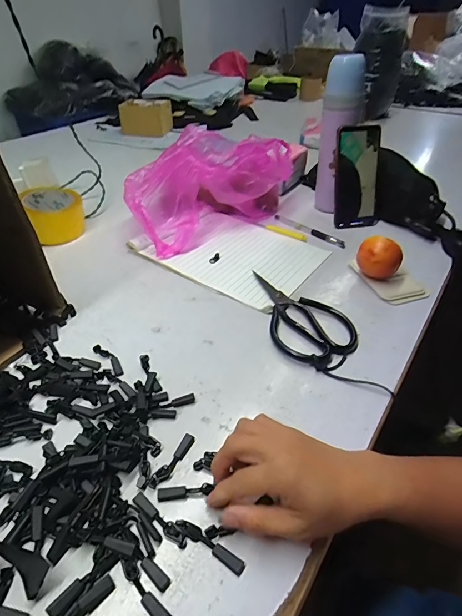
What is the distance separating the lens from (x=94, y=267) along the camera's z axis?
57.4 cm

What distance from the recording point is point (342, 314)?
46.3 centimetres

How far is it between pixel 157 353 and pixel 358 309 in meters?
0.263

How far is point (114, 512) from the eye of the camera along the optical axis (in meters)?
0.286

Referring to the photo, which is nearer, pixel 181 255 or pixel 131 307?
pixel 131 307

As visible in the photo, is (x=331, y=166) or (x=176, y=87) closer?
(x=331, y=166)

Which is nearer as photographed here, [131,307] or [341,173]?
[131,307]

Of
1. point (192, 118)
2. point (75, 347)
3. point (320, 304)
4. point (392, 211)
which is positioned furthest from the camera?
point (192, 118)

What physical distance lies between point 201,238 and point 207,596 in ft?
1.576

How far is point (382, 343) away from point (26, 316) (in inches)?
17.75

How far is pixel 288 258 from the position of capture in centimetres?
57.1

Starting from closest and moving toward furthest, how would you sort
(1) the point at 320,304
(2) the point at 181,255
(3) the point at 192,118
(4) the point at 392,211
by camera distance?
(1) the point at 320,304 → (2) the point at 181,255 → (4) the point at 392,211 → (3) the point at 192,118

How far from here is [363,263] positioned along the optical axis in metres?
0.509

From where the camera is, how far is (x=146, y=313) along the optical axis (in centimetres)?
48.0

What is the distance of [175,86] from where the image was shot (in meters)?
1.273

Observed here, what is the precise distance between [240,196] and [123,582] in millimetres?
540

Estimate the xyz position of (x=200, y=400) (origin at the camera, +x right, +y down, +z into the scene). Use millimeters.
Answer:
(-31, 96, 373)

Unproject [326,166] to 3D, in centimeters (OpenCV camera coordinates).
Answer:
(17.3, -25.7, 65.9)

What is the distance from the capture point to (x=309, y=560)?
0.266 metres

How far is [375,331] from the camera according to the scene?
44.9 cm

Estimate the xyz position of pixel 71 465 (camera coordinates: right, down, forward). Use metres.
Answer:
(-0.132, 0.131, 0.301)

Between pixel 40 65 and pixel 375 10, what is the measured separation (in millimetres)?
2033

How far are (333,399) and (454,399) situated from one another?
1.742 metres
